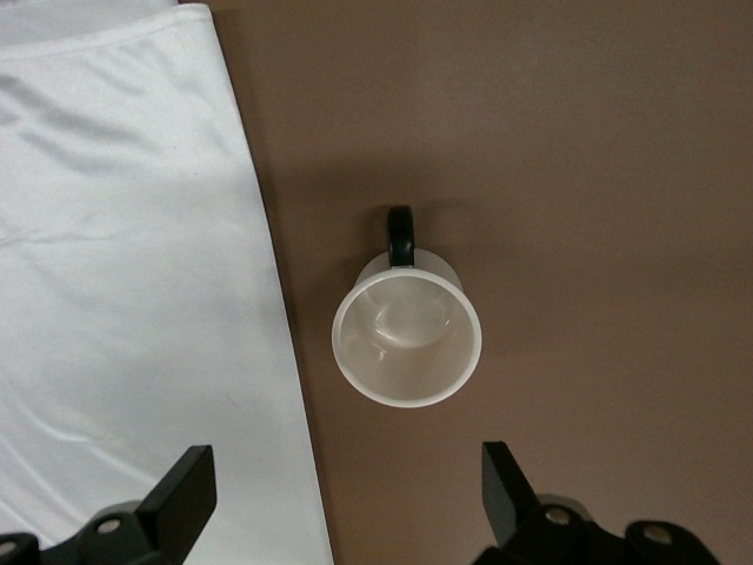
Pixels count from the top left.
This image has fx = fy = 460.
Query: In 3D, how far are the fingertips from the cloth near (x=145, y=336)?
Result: 306 mm.
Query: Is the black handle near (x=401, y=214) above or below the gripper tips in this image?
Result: Above.
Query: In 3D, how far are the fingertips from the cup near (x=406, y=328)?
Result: 217 mm.
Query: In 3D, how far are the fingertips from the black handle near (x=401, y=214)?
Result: 174 mm.
